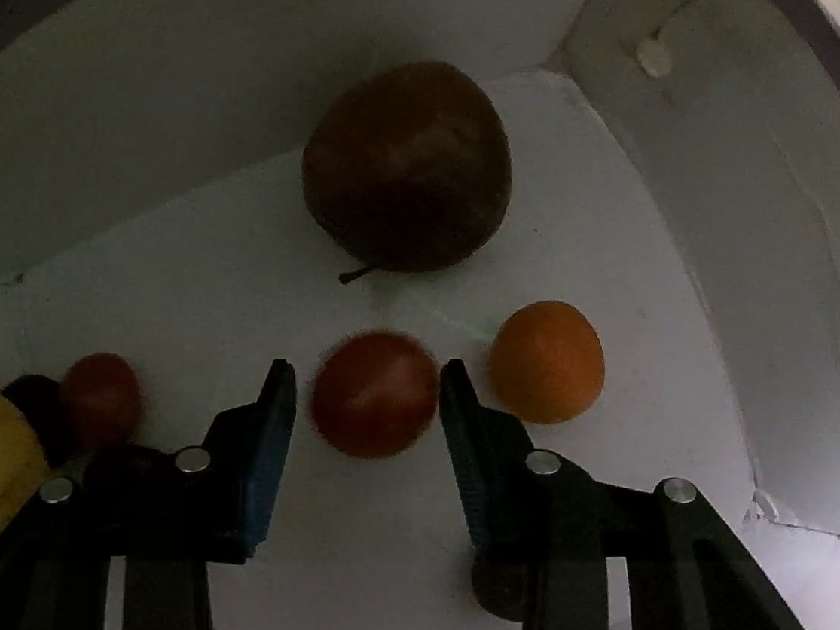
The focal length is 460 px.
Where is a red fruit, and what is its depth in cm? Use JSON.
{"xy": [375, 392], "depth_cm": 10.4}
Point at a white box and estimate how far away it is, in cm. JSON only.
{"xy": [212, 121], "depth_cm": 15.1}
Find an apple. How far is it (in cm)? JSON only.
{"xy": [407, 167], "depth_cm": 12.0}
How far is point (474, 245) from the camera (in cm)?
13.8
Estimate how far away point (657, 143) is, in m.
0.159
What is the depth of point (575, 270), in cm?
16.6
